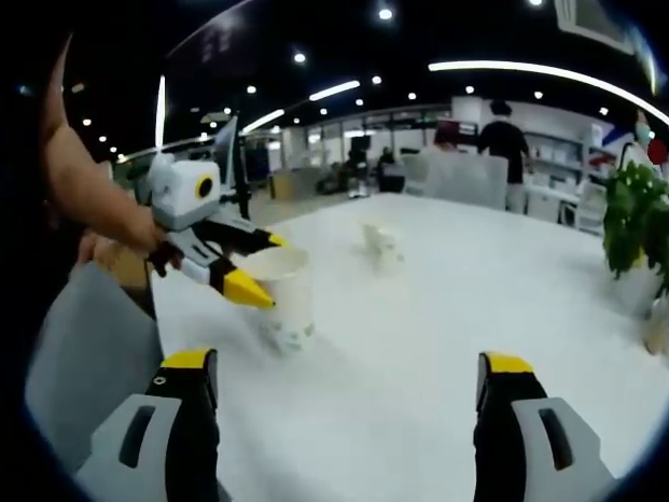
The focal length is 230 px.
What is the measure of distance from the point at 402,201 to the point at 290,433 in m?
1.02

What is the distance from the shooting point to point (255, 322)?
31.4 cm

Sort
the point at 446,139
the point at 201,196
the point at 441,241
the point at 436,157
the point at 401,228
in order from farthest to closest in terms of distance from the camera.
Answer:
the point at 446,139, the point at 436,157, the point at 401,228, the point at 441,241, the point at 201,196

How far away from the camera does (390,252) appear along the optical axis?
1.268 feet

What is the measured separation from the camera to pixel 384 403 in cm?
18.2

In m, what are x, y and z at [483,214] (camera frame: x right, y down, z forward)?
(0.609, -0.151, 0.787)

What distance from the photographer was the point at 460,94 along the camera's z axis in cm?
360.9

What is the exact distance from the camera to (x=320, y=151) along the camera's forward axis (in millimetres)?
5431

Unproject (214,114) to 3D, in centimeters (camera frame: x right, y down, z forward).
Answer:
(-292.2, -328.8, 424.1)

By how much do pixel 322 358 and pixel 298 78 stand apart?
15.846ft

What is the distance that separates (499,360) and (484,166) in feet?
3.69

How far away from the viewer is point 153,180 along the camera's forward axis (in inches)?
6.82

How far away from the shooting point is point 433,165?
1078 millimetres

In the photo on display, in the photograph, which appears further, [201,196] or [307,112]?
[307,112]

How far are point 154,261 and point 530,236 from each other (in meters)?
0.92

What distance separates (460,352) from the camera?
0.733 ft

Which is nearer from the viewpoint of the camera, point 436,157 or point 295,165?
point 436,157

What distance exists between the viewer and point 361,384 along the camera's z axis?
209 millimetres

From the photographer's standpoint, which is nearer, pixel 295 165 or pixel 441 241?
pixel 441 241

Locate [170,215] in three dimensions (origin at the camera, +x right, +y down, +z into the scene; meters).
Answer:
(-0.166, -0.036, 0.186)

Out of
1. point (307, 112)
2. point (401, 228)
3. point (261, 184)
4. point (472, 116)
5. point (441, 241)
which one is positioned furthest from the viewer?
point (261, 184)

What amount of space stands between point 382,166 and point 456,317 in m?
4.93

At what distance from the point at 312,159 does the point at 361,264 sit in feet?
18.40
